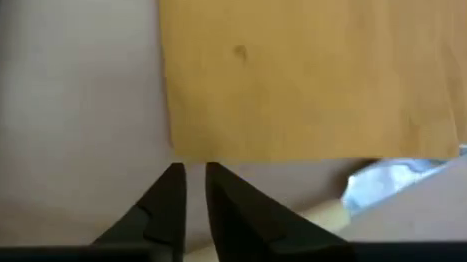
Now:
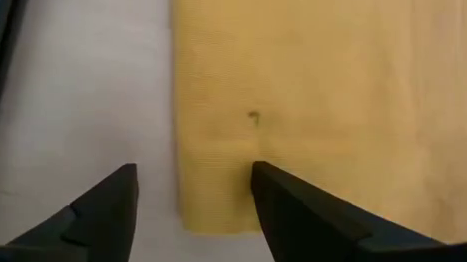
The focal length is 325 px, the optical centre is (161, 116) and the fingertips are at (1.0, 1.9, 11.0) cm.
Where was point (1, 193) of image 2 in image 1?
[1, 134]
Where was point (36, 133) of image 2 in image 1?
[28, 77]
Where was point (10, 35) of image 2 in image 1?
out of view
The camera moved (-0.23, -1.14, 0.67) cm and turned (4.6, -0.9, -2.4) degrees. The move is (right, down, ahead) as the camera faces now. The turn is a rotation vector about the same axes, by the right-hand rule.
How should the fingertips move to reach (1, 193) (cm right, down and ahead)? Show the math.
Match in image 1: (1, 134)
Lens distortion: small
With the camera's turn undone = (1, 134) rotated by (-4.6, 0.9, 2.4) degrees = (5, 153)
Shift in y = 153 - 193 = -40 px
Pixels from centre = 153 - 116 = 37 px
Depth = (focal length · move down - pixels from centre · move ahead) / shift = (325 · (-1.14) - 37 · 0.67) / (-40) = (-370.5 - 24.79) / (-40) = -395.29 / (-40) = 9.9 cm
Right of the camera = (x - centre x) · depth / focal length = (1 - 161) · 9.9 / 325 = -4.9 cm
Down from the camera = (y - centre y) · depth / focal length = (193 - 116) · 9.9 / 325 = 2.3 cm
Offset = (right, down, depth) - fingertips = (-4.9, 2.3, 9.9) - (1.0, 1.9, 11.0) = (-5.9, 0.4, -1.1) cm
Between the fingers? no
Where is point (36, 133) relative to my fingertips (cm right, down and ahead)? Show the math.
Match in image 1: (28, 77)
Lens distortion: small
With the camera's turn undone = (28, 77) rotated by (-4.6, 0.9, 2.4) degrees = (36, 98)
Shift in y = 98 - 133 = -35 px
Pixels from centre = 98 - 116 = -18 px
Depth = (focal length · move down - pixels from centre · move ahead) / shift = (325 · (-1.14) - (-18) · 0.67) / (-35) = (-370.5 - (-12.06)) / (-35) = -358.44 / (-35) = 10.2 cm
Right of the camera = (x - centre x) · depth / focal length = (36 - 161) · 10.2 / 325 = -3.9 cm
Down from the camera = (y - centre y) · depth / focal length = (133 - 116) · 10.2 / 325 = 0.5 cm
Offset = (right, down, depth) - fingertips = (-3.9, 0.5, 10.2) - (1.0, 1.9, 11.0) = (-4.9, -1.4, -0.8) cm
Between the fingers? maybe
